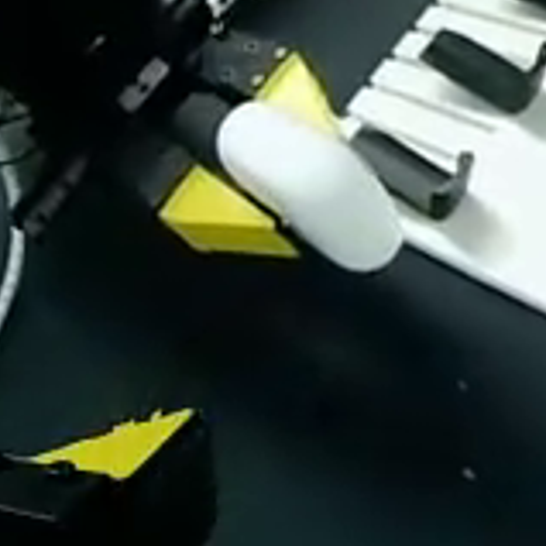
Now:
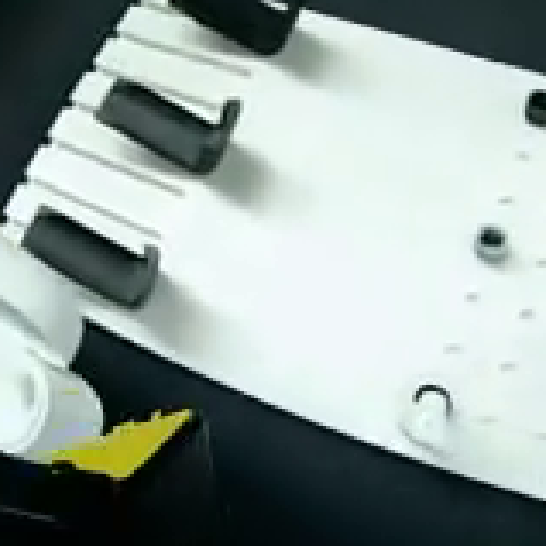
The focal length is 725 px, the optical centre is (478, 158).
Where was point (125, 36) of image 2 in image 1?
[444, 5]
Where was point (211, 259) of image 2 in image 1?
[516, 180]
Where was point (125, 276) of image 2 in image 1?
[436, 186]
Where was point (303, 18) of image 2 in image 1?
out of view
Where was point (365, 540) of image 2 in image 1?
out of view
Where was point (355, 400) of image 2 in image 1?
out of view
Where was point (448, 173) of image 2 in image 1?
out of view
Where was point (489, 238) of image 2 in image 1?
out of view
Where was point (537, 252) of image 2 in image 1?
out of view
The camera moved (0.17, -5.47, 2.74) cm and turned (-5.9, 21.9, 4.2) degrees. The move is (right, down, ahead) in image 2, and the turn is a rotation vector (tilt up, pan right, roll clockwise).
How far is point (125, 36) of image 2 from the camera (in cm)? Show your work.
In image 1: (444, 5)
Lens distortion: too large to triangulate
Estimated depth ≈ 30.8 cm
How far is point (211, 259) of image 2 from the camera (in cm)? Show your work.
In image 1: (516, 180)
Lens distortion: too large to triangulate
Estimated depth ≈ 25.8 cm
